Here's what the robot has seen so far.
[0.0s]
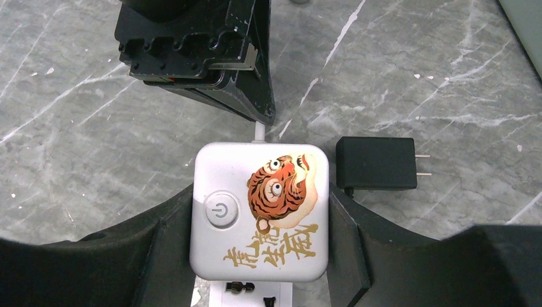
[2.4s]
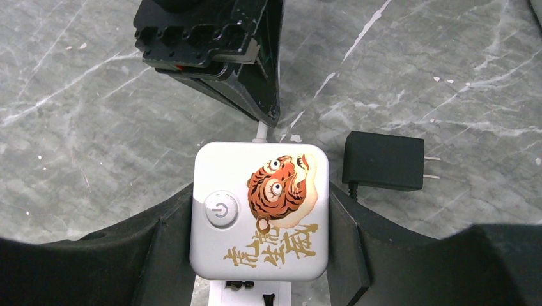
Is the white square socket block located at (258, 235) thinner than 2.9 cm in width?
no
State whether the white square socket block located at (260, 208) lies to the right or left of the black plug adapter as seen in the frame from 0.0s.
left
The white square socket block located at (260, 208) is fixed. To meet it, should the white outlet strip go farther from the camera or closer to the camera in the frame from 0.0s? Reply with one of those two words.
closer
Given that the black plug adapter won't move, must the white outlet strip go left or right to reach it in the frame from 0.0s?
right
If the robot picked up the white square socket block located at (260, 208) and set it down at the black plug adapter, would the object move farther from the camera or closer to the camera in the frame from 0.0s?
farther
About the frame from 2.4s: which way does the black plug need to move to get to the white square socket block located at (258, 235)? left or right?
left
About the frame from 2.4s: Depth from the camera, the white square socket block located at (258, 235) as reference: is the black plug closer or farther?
farther
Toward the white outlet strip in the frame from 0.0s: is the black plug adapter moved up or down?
down
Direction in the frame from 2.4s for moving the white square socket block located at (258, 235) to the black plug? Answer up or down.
up
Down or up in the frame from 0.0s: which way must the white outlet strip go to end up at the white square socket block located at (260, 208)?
up
